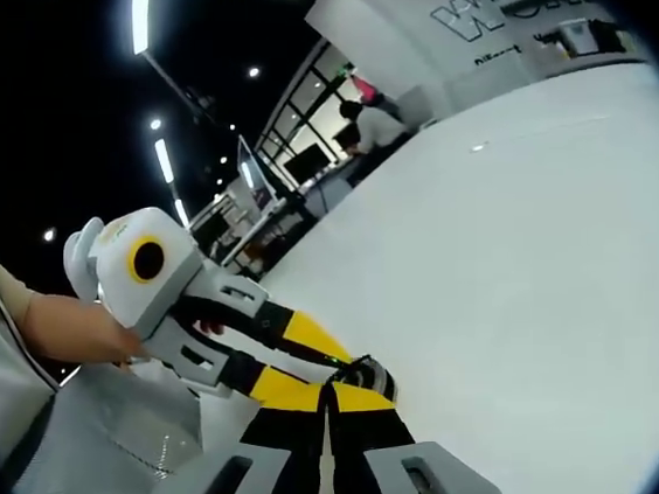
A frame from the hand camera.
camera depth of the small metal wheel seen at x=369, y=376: 5in.
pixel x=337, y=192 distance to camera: 79in.
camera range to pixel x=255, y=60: 91in.
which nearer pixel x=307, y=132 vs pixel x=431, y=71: Pixel x=431, y=71.
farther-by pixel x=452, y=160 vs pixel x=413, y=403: 11in.
